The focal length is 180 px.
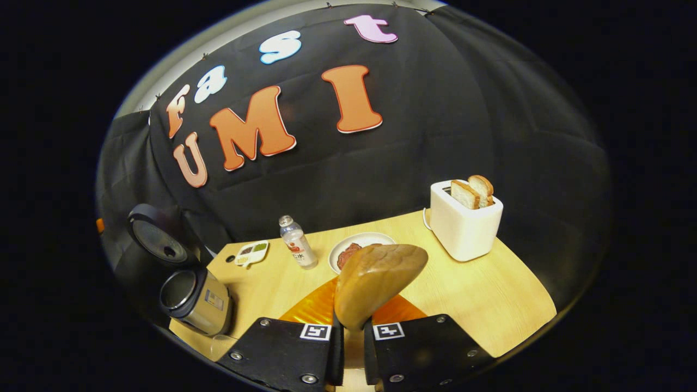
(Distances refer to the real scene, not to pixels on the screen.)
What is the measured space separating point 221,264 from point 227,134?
651 millimetres

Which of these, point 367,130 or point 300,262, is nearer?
point 300,262

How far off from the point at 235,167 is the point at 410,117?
72.5cm

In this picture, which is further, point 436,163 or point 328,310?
point 436,163

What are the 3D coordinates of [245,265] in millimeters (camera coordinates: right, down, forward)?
(-395, 287, 539)

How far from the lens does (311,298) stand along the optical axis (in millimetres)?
99

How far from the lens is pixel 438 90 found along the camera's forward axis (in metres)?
0.478

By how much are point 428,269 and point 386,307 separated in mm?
355

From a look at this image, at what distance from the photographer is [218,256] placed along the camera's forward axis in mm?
671

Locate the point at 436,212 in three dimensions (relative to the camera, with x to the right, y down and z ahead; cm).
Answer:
(25.3, 4.2, 45.9)

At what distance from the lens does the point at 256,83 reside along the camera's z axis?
1.527 ft

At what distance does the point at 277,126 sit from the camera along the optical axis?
0.552m

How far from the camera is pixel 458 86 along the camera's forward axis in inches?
17.92

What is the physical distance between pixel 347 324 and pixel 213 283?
0.466 meters

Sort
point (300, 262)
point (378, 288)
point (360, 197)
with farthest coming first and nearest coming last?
1. point (360, 197)
2. point (300, 262)
3. point (378, 288)

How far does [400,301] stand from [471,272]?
1.164 ft

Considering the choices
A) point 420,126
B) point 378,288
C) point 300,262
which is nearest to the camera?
point 378,288

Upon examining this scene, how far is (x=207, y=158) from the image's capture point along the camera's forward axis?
591mm

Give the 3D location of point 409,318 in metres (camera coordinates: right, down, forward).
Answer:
(0.035, 0.079, 0.075)

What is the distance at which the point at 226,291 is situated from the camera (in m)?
0.344

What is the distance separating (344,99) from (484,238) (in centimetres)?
62.8

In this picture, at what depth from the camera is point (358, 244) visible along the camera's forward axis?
544 mm

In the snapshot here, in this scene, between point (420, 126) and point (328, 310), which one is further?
point (420, 126)
